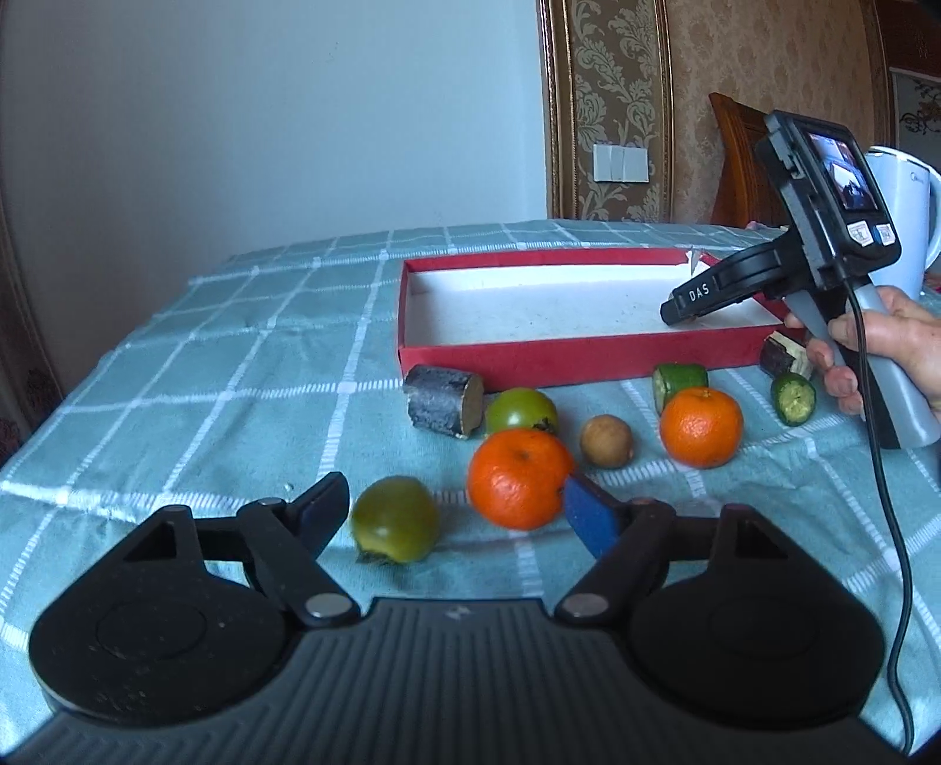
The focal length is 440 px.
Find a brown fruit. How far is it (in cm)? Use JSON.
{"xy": [607, 440], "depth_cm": 19.2}
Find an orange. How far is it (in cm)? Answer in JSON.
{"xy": [518, 478], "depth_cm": 16.2}
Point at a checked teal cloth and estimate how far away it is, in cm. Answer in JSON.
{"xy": [247, 376], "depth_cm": 30.0}
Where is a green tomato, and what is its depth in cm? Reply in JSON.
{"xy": [395, 526], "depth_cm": 14.1}
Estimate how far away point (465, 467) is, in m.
0.21
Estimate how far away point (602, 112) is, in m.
0.84
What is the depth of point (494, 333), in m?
0.33
